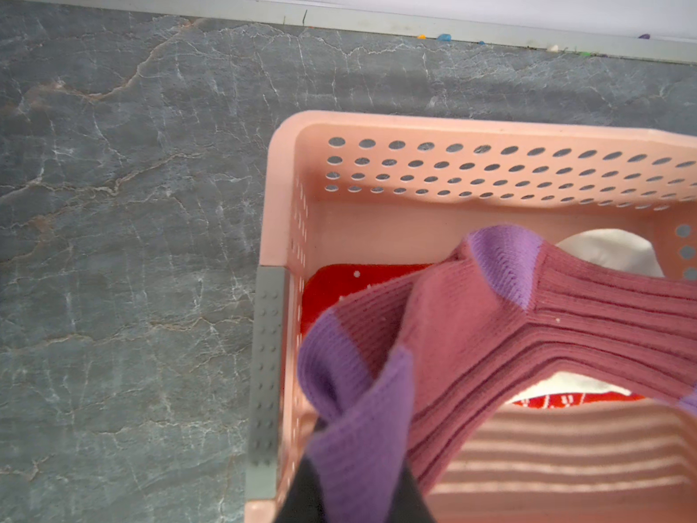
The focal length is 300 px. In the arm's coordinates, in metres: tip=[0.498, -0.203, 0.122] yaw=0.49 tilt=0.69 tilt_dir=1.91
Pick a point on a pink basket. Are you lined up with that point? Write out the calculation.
Pink basket: at (381, 187)
Going straight down, the gripper lands at: (325, 379)
Gap right in the picture: about 0.032 m
Gap up in the picture: about 0.111 m
Picture right, in the arm's axes = (cos(yaw), sin(yaw)) = (cos(0.49), sin(0.49)) = (0.882, 0.471)
Picture up, in the arm's axes = (-sin(yaw), cos(yaw)) = (-0.471, 0.882)
Move = gap right * picture right + gap up * picture up = 0.032 * (0.882, 0.471) + 0.111 * (-0.471, 0.882) = (-0.024, 0.113) m
Goal = tip + move = (0.498, -0.203) + (-0.024, 0.113) = (0.474, -0.090) m
Distance to move = sqrt((-0.024)^2 + 0.113^2) = 0.116 m
Lined up (within 0.02 m)? 0.116 >= 0.02, so no
